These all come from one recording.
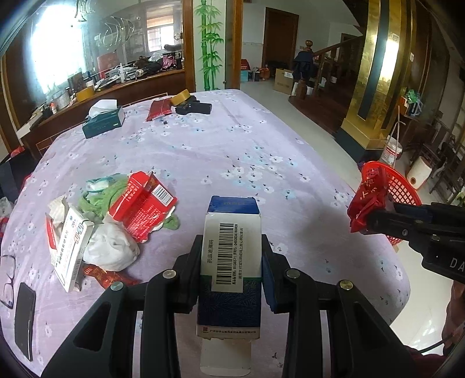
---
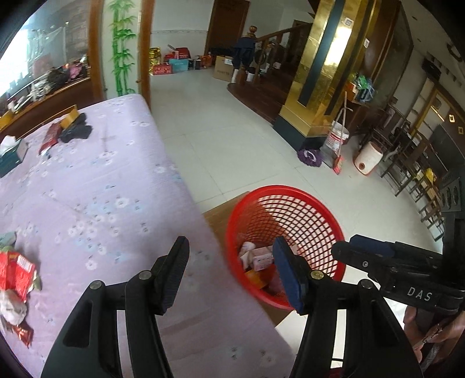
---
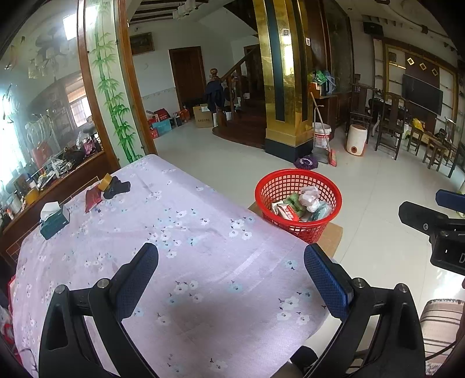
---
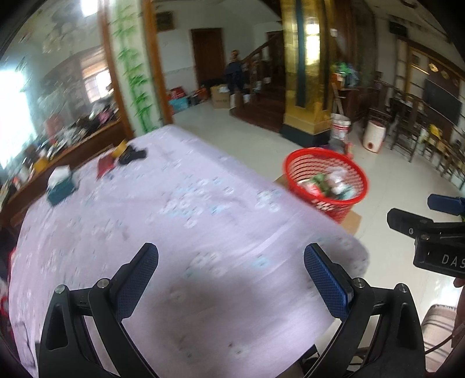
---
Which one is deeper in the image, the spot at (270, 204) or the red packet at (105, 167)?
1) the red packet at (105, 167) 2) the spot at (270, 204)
1
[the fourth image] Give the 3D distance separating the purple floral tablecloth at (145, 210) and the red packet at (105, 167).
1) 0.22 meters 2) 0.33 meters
2
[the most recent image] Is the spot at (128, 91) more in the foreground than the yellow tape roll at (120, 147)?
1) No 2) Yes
1
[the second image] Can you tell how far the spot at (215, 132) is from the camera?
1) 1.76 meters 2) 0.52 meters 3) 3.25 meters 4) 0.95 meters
1
